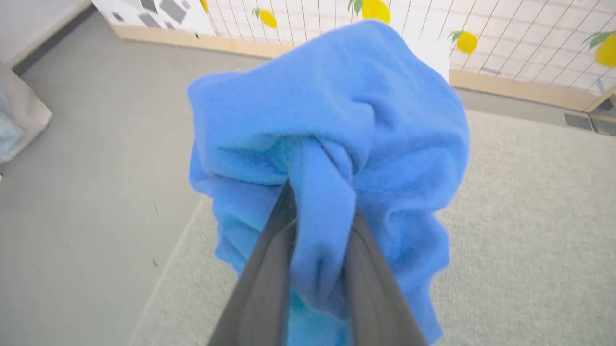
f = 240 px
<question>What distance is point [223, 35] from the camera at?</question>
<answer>70.8 cm</answer>
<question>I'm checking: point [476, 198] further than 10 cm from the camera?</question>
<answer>yes</answer>
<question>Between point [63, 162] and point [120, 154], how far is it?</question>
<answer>19.0 cm</answer>
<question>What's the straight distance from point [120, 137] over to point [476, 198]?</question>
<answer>85.2 cm</answer>
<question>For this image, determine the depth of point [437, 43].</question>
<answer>55.9 cm</answer>
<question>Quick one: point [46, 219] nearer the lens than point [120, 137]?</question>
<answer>yes</answer>
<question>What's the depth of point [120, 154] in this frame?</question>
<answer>64.1 cm</answer>
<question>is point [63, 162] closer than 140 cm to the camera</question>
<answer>yes</answer>
